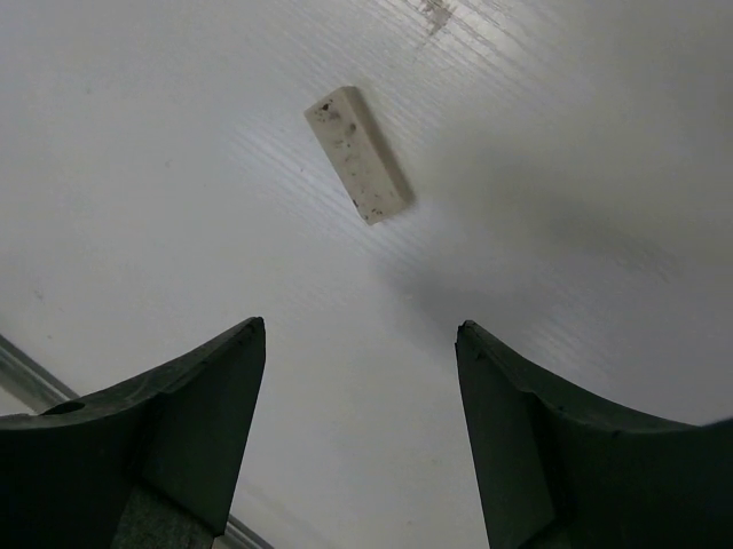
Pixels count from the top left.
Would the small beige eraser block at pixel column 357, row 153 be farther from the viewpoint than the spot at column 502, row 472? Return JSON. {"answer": true}
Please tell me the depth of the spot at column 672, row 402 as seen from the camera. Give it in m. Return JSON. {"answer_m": 0.188}
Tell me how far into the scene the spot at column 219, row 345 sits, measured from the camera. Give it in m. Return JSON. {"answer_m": 0.114}
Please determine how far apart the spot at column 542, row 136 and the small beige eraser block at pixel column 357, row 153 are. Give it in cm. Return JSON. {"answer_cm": 7.0}
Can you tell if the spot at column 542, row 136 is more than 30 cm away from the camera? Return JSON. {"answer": false}
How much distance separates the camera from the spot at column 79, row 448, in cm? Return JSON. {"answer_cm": 5.8}
